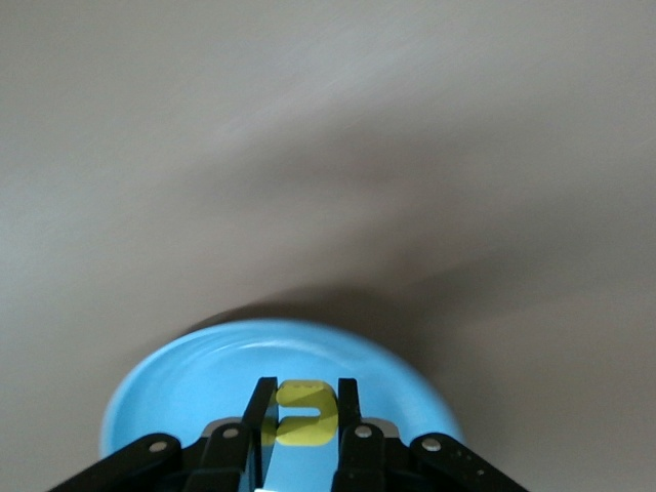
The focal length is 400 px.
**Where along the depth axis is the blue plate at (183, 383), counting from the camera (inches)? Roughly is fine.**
9 in

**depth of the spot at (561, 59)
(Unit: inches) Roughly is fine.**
6 in

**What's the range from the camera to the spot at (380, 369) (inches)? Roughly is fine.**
8 in

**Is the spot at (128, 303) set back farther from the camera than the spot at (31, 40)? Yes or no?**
yes

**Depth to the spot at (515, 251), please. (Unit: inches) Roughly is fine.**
8 in

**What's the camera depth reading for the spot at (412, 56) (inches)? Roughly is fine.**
7 in

